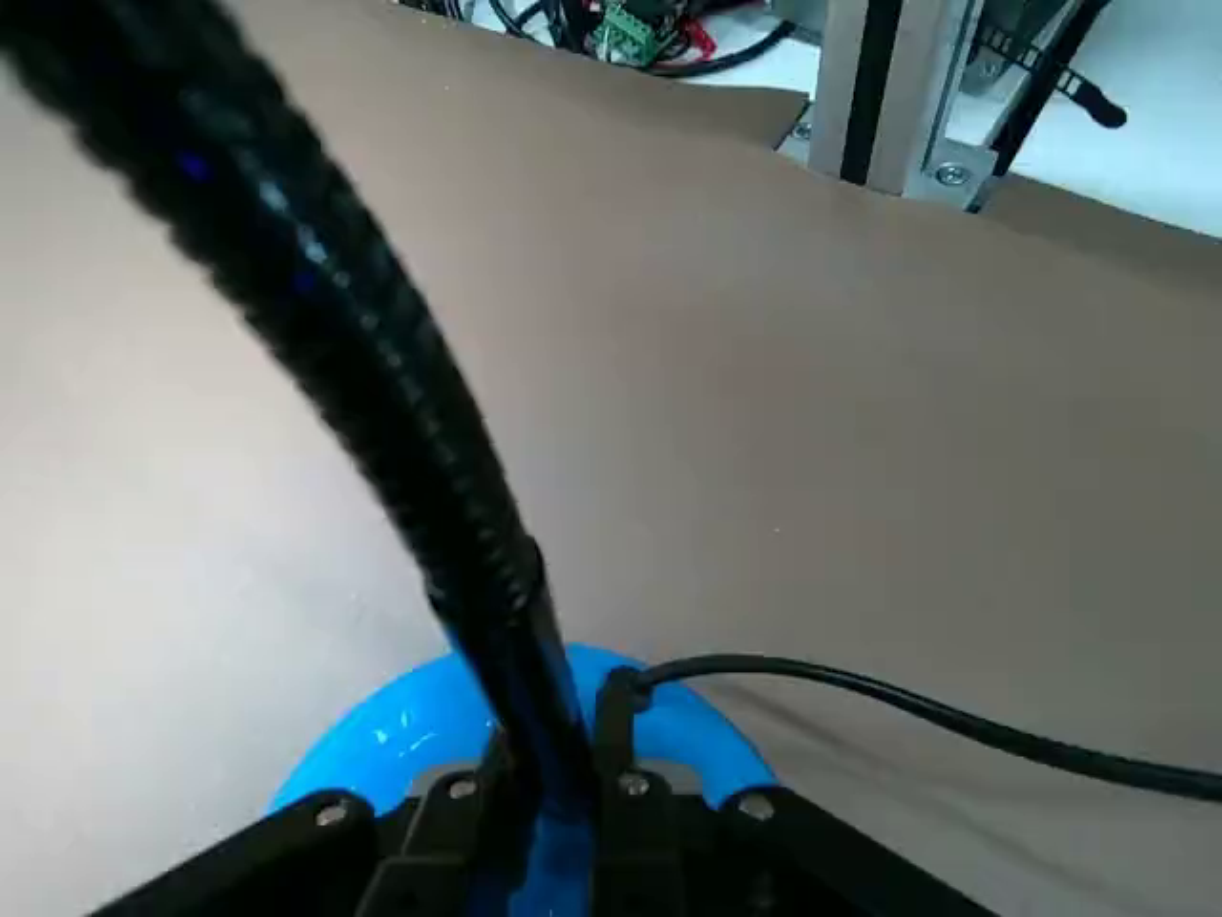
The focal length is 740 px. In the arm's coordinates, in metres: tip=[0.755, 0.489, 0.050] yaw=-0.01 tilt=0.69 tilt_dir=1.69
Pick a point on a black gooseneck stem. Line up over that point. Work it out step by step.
Black gooseneck stem: pixel (411, 402)
Where the gripper would land: (573, 720)
Gap right in the image ≈ 0.007 m, after correcting for the viewing angle (in raw pixels, the point is left of the landing spot)
Gap up in the image ≈ -0.005 m, after correcting for the viewing angle (in raw pixels, the point is above the landing spot)
Image right, in the arm's axes = (cos(yaw), sin(yaw)) = (cos(-0.01), sin(-0.01)) = (1.000, -0.010)
Image up, in the arm's axes = (-sin(yaw), cos(yaw)) = (0.010, 1.000)
Move = gap right * image right + gap up * image up = 0.007 * (1.000, -0.010) + (-0.005) * (0.010, 1.000) = (0.007, -0.005) m
Goal = tip + move = (0.755, 0.489) + (0.007, -0.005) = (0.762, 0.484) m
Distance to move = sqrt(0.007^2 + (-0.005)^2) = 0.009 m
Lined up before moving (within 0.02 m)? 0.009 < 0.02, so yes
